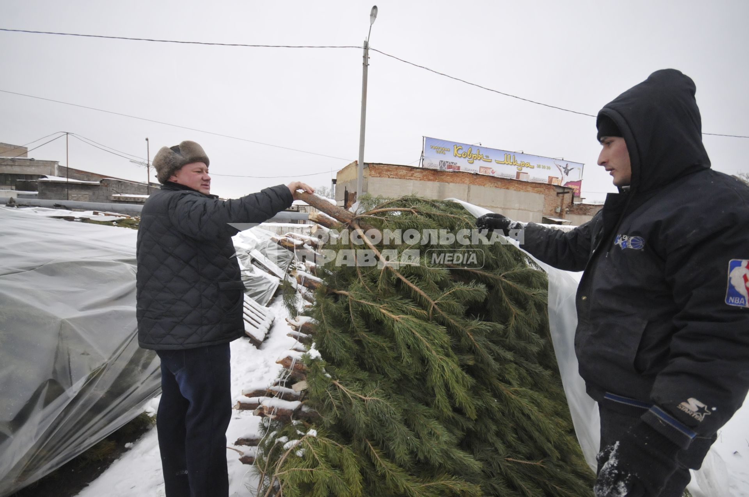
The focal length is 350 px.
As the crow flies, the black quilted jacket at 193,266 to the ushanka fur hat at 178,159 is 0.57 metres.
Of the surface at 577,396 and the surface at 692,344, the one farther from the camera is the surface at 577,396.
The camera is separated from the ushanka fur hat at 178,159 by 1.84 metres.
The estimated depth of the black quilted jacket at 193,266 from the camera is 1.79 metres.
The z-distance from the camera to the surface at 656,142 is 1.44 metres.
In the real scene, the surface at 635,325 and the surface at 577,396 are separated by 0.63 metres, point to point.
The 3D distance between the surface at 656,142 and the surface at 692,344 comes to 0.80 metres.
The photo places the surface at 635,325 at a depth of 1.43 metres.
